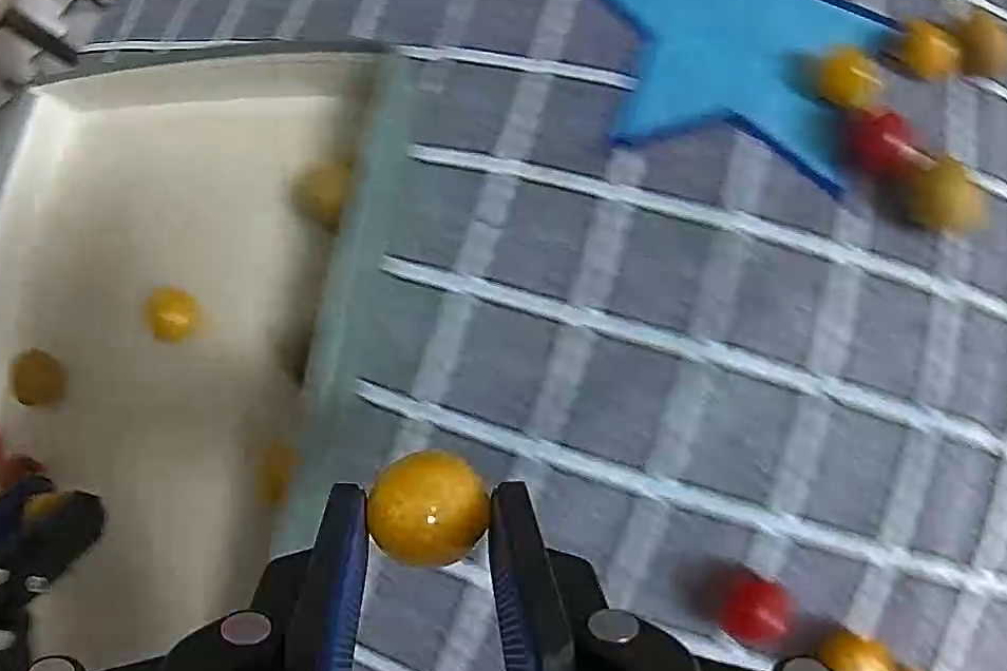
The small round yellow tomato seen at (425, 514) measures 0.022 metres across.
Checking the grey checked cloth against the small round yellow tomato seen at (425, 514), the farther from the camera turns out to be the grey checked cloth.
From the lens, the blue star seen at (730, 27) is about 0.196 metres away.
